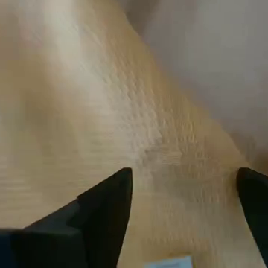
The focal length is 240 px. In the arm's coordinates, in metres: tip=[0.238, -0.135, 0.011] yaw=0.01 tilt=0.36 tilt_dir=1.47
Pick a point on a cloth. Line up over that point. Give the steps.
Cloth: at (73, 126)
Where the gripper would land: (183, 175)
Gap right in the image ≈ -0.058 m
Gap up in the image ≈ 0.025 m
Image right, in the arm's axes = (cos(yaw), sin(yaw)) = (cos(0.01), sin(0.01)) = (1.000, 0.010)
Image up, in the arm's axes = (-sin(yaw), cos(yaw)) = (-0.010, 1.000)
Move = gap right * image right + gap up * image up = -0.058 * (1.000, 0.010) + 0.025 * (-0.010, 1.000) = (-0.058, 0.024) m
New position = tip + move = (0.238, -0.135) + (-0.058, 0.024) = (0.180, -0.111) m
Distance to move = sqrt((-0.058)^2 + 0.024^2) = 0.063 m
Lined up before moving (within 0.02 m)? 0.063 >= 0.02, so no
